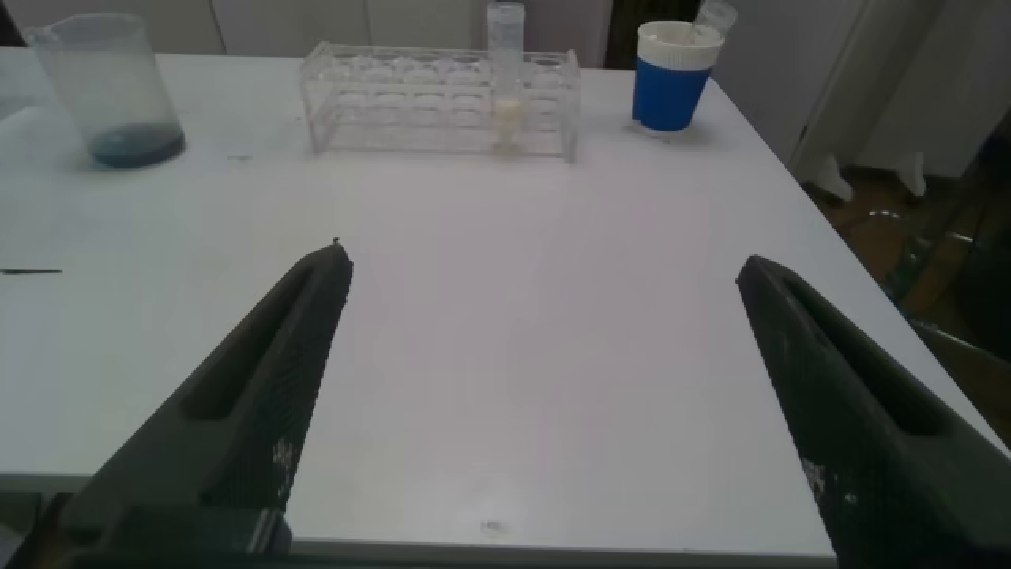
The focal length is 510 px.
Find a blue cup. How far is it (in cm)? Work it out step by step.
Position in the image: (680, 48)
Opposite edges: (637, 74), (706, 79)
Span in pixels = sqrt((706 - 637)**2 + (79 - 74)**2) = 69 px
Physical span ~ 6.3 cm
Distance = focal length * physical span / span in pixels = 510 * 6.3 / 69 = 46.6 cm
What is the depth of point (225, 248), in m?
0.36
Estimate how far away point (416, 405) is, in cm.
26.5
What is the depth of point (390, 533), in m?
0.22
